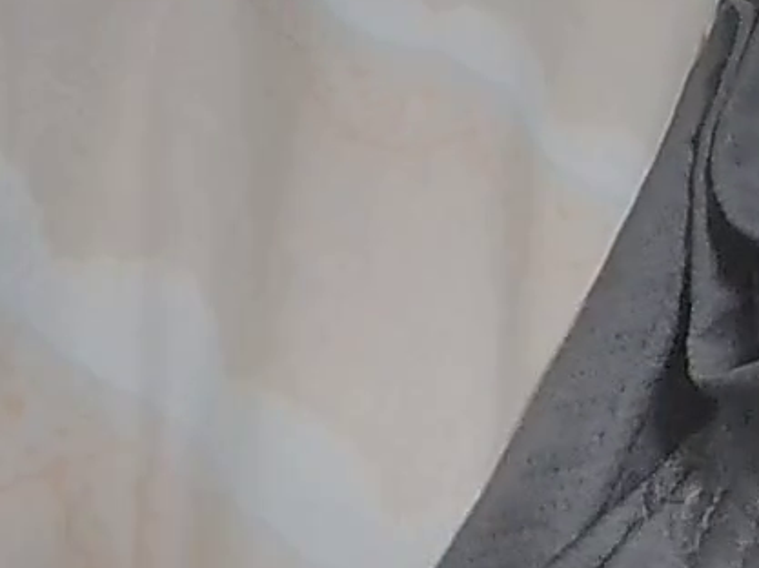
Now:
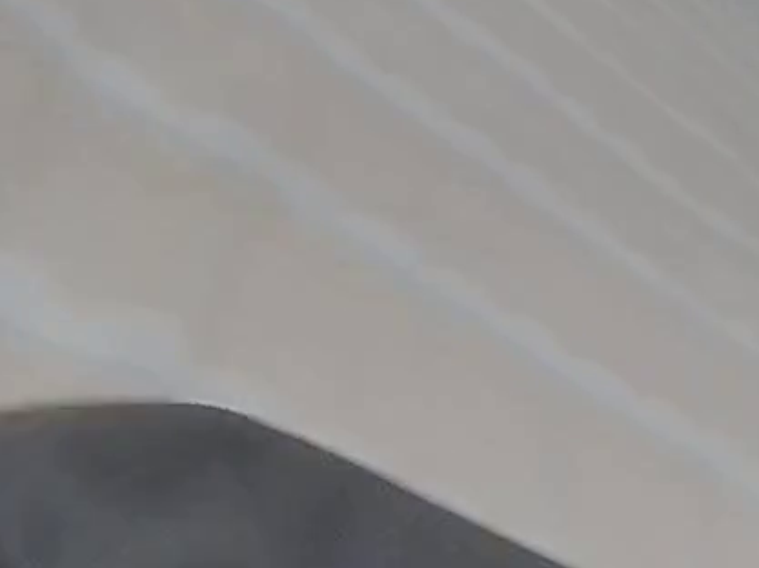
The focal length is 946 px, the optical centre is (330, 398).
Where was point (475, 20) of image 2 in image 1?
out of view
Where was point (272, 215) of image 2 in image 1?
out of view
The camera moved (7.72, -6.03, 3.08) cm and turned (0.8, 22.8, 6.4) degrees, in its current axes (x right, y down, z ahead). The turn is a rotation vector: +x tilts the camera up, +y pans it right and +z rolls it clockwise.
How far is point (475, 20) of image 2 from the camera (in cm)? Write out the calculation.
Same point in image 1: out of view, so can't triangulate
Estimated depth ≈ 37.8 cm
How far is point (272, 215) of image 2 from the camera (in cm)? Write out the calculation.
Same point in image 1: out of view, so can't triangulate
Estimated depth ≈ 23.6 cm
